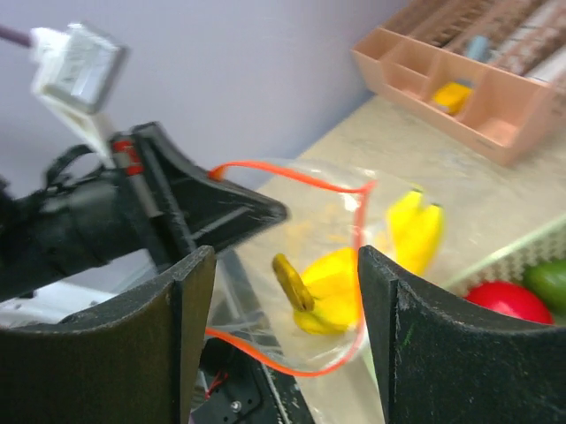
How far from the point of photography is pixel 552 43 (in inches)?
18.55

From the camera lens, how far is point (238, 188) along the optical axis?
25.1 cm

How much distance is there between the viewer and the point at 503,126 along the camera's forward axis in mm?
489

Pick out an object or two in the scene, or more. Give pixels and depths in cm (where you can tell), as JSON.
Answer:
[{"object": "red apple", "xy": [506, 302], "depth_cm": 31.1}, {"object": "green fruit", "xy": [548, 281], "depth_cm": 32.3}, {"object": "yellow mango", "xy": [334, 287]}]

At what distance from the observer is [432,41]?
57.2 cm

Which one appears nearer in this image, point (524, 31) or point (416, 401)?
point (416, 401)

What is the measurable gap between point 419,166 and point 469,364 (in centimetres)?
50.6

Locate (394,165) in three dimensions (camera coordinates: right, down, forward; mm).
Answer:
(167, -81, 548)

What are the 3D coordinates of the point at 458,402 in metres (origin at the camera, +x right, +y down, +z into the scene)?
(0.033, 0.036, 0.067)

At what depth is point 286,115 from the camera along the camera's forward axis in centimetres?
65.1

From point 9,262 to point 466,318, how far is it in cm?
24.2

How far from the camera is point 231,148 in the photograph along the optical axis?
0.644 m

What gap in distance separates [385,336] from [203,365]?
42.9cm

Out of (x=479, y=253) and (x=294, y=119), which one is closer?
(x=479, y=253)

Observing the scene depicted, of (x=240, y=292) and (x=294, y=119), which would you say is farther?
(x=294, y=119)

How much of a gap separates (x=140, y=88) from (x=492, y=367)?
57.6cm

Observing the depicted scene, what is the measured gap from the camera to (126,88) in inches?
20.18

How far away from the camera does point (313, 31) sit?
58.2 centimetres
